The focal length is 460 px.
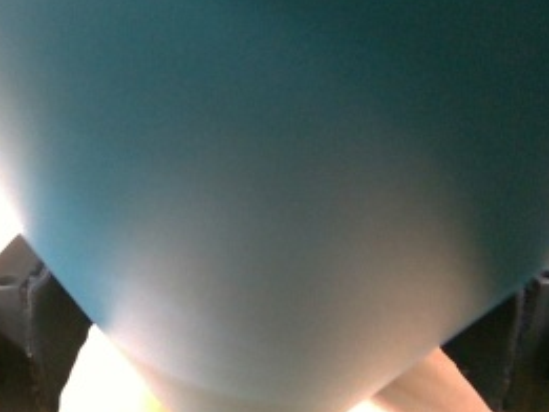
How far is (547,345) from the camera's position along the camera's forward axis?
7.8cm

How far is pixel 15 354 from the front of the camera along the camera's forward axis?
2.66 inches

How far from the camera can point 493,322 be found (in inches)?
3.23

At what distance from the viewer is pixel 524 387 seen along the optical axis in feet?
0.26

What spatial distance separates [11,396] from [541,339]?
0.08m

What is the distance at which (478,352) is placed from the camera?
0.09 metres

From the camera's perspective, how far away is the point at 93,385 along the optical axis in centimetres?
14.2

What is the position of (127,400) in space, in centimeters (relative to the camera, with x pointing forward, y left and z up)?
(14.0, 4.6, -6.1)

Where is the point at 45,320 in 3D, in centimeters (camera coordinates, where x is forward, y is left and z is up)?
(7.0, 3.7, -1.9)

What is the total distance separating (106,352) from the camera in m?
0.15

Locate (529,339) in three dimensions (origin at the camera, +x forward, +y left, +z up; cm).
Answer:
(7.7, -3.9, -2.0)

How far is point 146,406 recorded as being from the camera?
14.0 centimetres

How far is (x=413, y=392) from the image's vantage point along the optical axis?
15.4 cm
